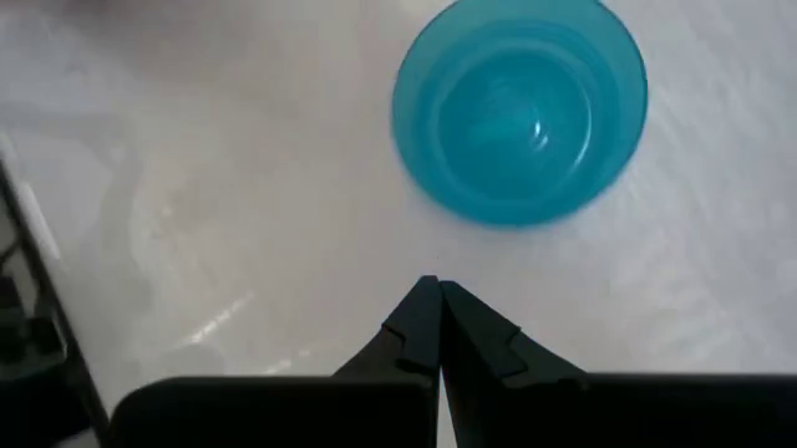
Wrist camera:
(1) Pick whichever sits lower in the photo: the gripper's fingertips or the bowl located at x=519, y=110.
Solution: the gripper's fingertips
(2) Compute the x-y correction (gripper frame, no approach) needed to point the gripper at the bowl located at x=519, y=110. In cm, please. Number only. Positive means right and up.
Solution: (6.1, 3.6)
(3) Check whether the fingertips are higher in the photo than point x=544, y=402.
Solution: yes
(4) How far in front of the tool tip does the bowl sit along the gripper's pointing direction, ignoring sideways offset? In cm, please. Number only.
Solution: 15.0
